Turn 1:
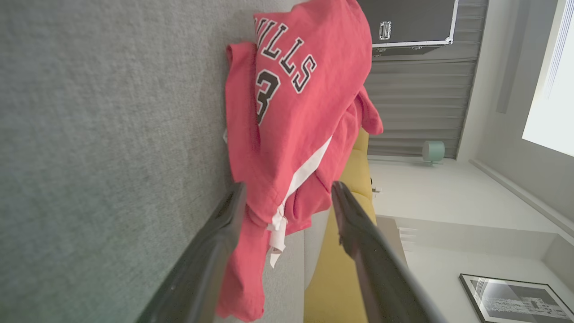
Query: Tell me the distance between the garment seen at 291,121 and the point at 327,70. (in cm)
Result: 5.6 cm
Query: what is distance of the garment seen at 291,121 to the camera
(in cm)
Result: 14.9 cm
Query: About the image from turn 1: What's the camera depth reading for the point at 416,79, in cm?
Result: 307.1 cm
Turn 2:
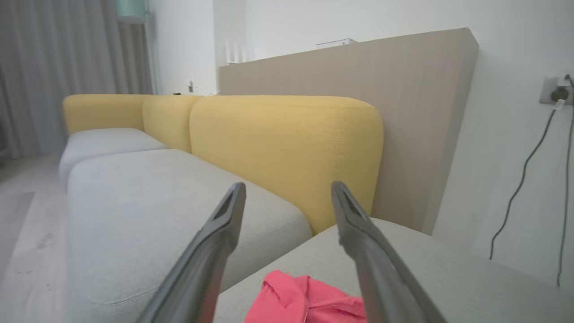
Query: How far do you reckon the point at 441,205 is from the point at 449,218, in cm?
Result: 6.1 cm
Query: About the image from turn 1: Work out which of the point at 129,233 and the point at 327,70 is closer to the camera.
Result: the point at 129,233
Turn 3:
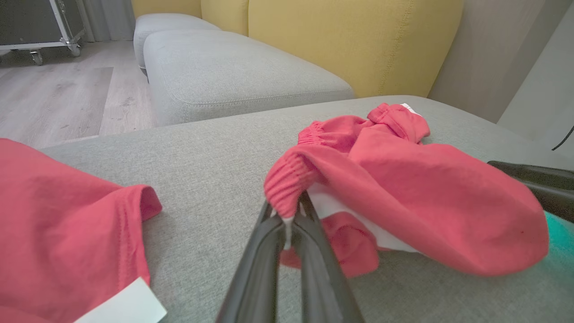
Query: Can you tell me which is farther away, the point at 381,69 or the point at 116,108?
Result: the point at 116,108
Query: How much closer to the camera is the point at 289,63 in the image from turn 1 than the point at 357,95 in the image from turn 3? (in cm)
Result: 59.9 cm
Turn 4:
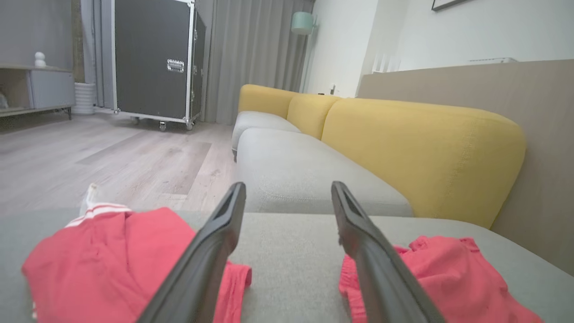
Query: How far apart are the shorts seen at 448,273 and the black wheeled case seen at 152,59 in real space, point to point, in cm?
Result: 262.9 cm
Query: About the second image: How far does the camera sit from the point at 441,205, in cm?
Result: 92.5 cm
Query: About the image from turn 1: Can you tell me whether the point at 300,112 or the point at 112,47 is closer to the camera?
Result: the point at 112,47
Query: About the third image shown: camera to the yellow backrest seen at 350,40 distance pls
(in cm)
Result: 72.7 cm
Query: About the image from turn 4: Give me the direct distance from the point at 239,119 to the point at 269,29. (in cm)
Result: 192.1 cm
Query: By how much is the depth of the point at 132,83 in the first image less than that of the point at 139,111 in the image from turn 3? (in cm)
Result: 101.5 cm
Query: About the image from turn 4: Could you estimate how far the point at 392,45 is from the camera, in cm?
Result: 177.0 cm
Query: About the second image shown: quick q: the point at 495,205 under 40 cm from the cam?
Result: no
